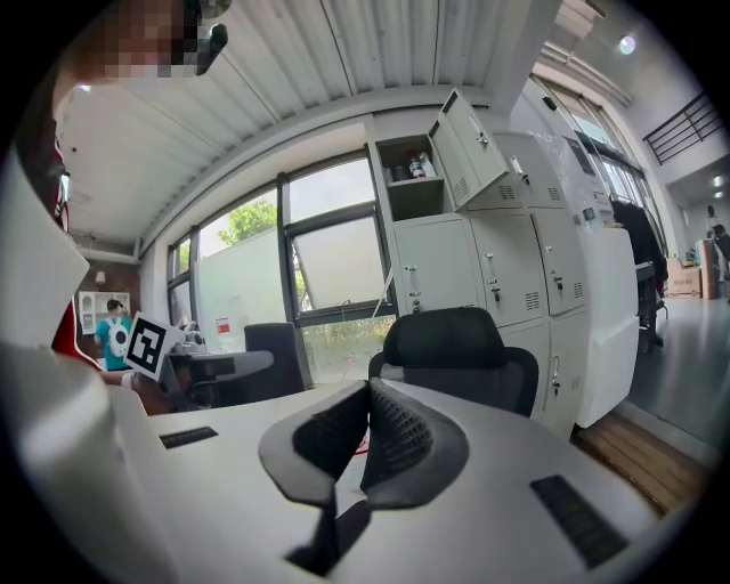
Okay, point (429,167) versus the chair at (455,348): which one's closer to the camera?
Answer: the chair at (455,348)
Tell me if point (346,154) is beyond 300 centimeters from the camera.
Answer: no
